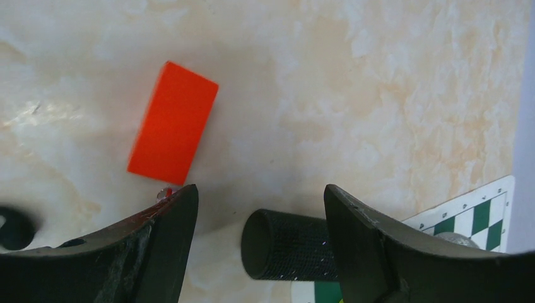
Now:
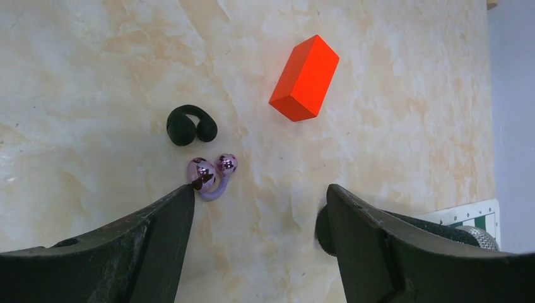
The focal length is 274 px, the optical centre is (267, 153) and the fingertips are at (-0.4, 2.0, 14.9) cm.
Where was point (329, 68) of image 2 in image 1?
[198, 104]
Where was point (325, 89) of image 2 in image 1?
[195, 137]
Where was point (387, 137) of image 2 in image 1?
[338, 149]
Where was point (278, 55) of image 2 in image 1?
[134, 88]
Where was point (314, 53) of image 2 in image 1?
[165, 92]
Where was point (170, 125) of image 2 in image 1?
out of view
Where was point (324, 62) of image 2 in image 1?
[188, 98]
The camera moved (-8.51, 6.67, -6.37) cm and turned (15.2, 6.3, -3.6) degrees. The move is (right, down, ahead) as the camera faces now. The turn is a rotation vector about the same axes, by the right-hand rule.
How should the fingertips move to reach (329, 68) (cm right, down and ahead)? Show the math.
In image 1: (198, 104)
Lens distortion: small
Without the rotation = (198, 104) rotated by (-15.2, -6.3, 3.6) degrees = (167, 172)
Shift in x = 167 - 329 = -162 px
Pixels from centre = 167 - 267 = -100 px
Depth = (focal length × move right - pixels from centre × move ahead) / shift = (274 × (-8.51) - (-100) × (-6.37)) / (-162) = (-2331.74 - 637) / (-162) = -2968.74 / (-162) = 18.3 cm
Right of the camera = (x - centre x) × depth / focal length = (329 - 267) × 18.3 / 274 = 4.1 cm
Down from the camera = (y - centre y) × depth / focal length = (68 - 153) × 18.3 / 274 = -5.7 cm
Offset = (right, down, depth) - fingertips = (4.1, -5.7, 18.3) - (-0.4, 2.0, 14.9) = (4.5, -7.7, 3.4) cm
Between the fingers? no
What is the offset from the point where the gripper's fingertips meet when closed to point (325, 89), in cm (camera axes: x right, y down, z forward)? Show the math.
In image 1: (195, 137)
Lens distortion: small
Without the rotation = (195, 137) rotated by (-15.2, -6.3, 3.6) degrees = (159, 206)
Shift in x = 159 - 325 = -166 px
Pixels from centre = 159 - 267 = -108 px
Depth = (focal length × move right - pixels from centre × move ahead) / shift = (274 × (-8.51) - (-108) × (-6.37)) / (-166) = (-2331.74 - 687.96) / (-166) = -3019.7 / (-166) = 18.2 cm
Right of the camera = (x - centre x) × depth / focal length = (325 - 267) × 18.2 / 274 = 3.9 cm
Down from the camera = (y - centre y) × depth / focal length = (89 - 153) × 18.2 / 274 = -4.3 cm
Offset = (right, down, depth) - fingertips = (3.9, -4.3, 18.2) - (-0.4, 2.0, 14.9) = (4.3, -6.3, 3.3) cm
Between the fingers? no
